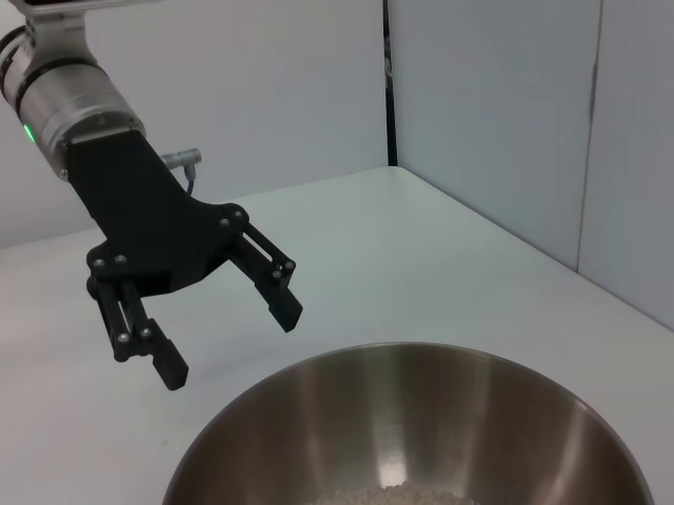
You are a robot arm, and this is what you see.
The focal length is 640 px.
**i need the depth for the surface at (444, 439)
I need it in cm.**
Roughly 36.9cm.

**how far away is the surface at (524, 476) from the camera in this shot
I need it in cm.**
Roughly 34.2cm from the viewpoint.

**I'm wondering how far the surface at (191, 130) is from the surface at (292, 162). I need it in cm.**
Just about 14.9cm.

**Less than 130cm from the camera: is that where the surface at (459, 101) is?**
yes

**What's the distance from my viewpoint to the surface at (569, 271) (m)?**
It's roughly 0.638m from the lens.

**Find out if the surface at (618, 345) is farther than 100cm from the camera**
no

